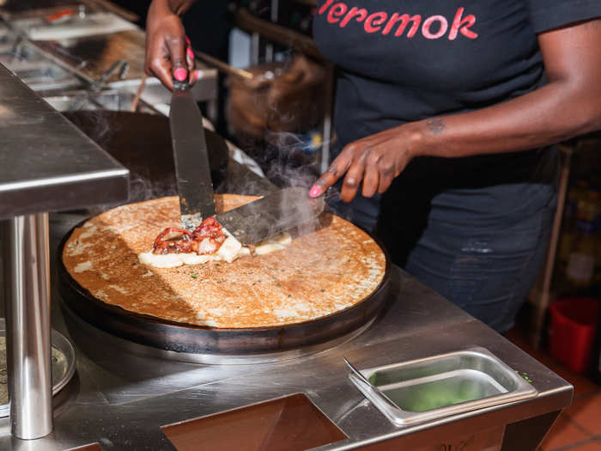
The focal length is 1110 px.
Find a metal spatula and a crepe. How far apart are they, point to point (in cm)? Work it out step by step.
Metal spatula: pixel (190, 157), depth ≈ 144.4 cm
Crepe: pixel (222, 284), depth ≈ 129.8 cm
Offset in the image plane ≈ 16.6 cm
Depth offset = 144.4 − 129.8 = 14.6 cm
Distance = √(offset in the image plane² + depth offset²) = √(16.6² + 14.6²) = 22.1 cm
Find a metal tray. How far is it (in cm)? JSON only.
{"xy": [443, 387], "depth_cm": 121.7}
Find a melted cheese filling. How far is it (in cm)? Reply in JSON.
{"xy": [220, 255], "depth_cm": 135.0}
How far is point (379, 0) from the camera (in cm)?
153.1
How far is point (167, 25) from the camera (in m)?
1.624
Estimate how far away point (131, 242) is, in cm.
138.2
